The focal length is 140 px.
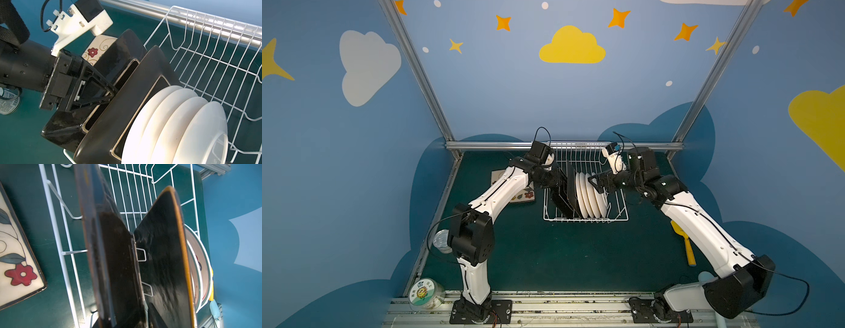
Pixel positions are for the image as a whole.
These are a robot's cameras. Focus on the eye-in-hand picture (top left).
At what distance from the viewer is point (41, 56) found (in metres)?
0.18

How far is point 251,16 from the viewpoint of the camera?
354 mm

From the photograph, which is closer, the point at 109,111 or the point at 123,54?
the point at 109,111

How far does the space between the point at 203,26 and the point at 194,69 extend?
118 mm

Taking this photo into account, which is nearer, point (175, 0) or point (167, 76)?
point (167, 76)

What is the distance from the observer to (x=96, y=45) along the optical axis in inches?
23.16

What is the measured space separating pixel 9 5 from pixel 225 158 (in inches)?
13.60

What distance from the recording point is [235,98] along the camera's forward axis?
1.110 ft

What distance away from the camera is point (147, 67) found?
8.91 inches

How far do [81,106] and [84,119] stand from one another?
34 millimetres

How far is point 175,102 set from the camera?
22.0cm

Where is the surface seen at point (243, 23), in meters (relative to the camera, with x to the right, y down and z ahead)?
(0.278, -0.135, 0.325)

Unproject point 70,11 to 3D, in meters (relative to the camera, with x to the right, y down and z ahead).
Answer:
(-0.075, -0.085, 0.203)

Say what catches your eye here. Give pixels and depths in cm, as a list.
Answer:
- inner square plate (100, 148): 19.8 cm
- outer square plate (65, 130): 22.8 cm

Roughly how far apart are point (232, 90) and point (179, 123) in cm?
26.2

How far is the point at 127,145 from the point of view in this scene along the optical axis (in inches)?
8.15

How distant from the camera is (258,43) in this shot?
12.84 inches

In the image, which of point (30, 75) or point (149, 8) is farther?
point (149, 8)
